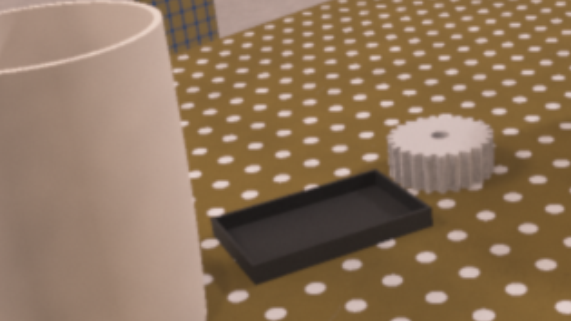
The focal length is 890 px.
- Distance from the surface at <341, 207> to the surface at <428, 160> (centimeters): 5
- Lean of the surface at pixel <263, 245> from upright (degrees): 90
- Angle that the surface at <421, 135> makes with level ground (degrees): 1
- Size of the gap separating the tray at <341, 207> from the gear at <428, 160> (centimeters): 1
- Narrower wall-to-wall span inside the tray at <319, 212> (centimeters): 5
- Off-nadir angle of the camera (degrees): 67
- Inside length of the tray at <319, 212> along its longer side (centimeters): 9
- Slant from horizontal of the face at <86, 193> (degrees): 89
